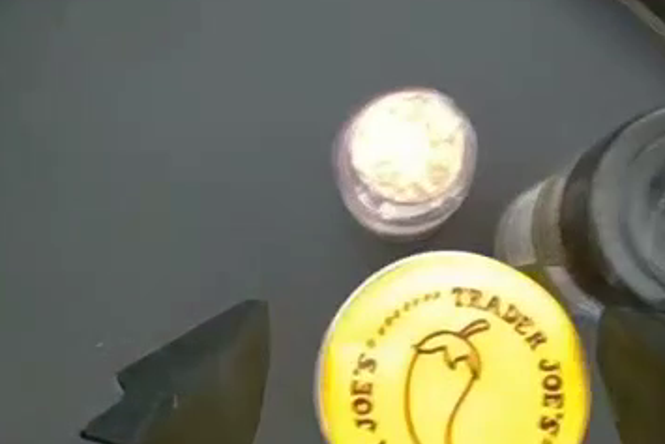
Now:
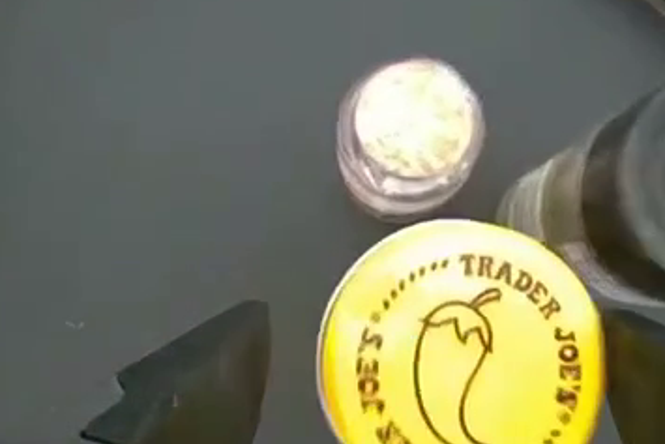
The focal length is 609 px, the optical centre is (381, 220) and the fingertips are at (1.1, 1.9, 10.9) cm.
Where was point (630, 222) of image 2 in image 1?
[605, 251]
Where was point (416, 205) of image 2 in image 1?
[413, 227]
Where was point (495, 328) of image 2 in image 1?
[483, 357]
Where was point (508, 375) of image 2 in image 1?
[494, 401]
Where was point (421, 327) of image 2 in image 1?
[413, 353]
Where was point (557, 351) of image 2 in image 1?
[541, 380]
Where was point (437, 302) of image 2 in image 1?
[428, 331]
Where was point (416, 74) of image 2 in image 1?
[410, 103]
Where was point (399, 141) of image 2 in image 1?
[393, 169]
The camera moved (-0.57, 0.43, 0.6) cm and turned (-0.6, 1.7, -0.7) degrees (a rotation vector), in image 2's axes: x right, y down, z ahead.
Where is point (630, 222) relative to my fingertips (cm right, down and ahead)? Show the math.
In image 1: (605, 251)
Lens distortion: small
Without the rotation = (605, 251) rotated by (0.6, -1.7, 0.7) degrees = (584, 247)
Disparity in x = 584 - 630 = -46 px
Pixels from centre = 584 - 381 = 203 px
Depth = (focal length × move right - pixels from centre × move ahead) / disparity = (609 × (-0.57) - 203 × 0.6) / (-46) = (-347.13 - 121.8) / (-46) = -468.93 / (-46) = 10.2 cm
Right of the camera = (x - centre x) × depth / focal length = (630 - 381) × 10.2 / 609 = 4.2 cm
Down from the camera = (y - centre y) × depth / focal length = (222 - 220) × 10.2 / 609 = 0.0 cm
Offset = (right, down, depth) - fingertips = (4.2, 0.0, 10.2) - (1.1, 1.9, 10.9) = (3.1, -1.9, -0.7) cm
Between the fingers? no
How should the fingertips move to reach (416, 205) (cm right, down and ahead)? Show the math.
In image 1: (413, 227)
Lens distortion: small
Without the rotation = (413, 227) rotated by (0.6, -1.7, 0.7) degrees = (395, 221)
Disparity in x = 395 - 416 = -21 px
Pixels from centre = 395 - 381 = 14 px
Depth = (focal length × move right - pixels from centre × move ahead) / disparity = (609 × (-0.57) - 14 × 0.6) / (-21) = (-347.13 - 8.4) / (-21) = -355.53 / (-21) = 16.9 cm
Right of the camera = (x - centre x) × depth / focal length = (416 - 381) × 16.9 / 609 = 1.0 cm
Down from the camera = (y - centre y) × depth / focal length = (205 - 220) × 16.9 / 609 = -0.4 cm
Offset = (right, down, depth) - fingertips = (1.0, -0.4, 16.9) - (1.1, 1.9, 10.9) = (-0.1, -2.3, 6.0) cm
Between the fingers? no
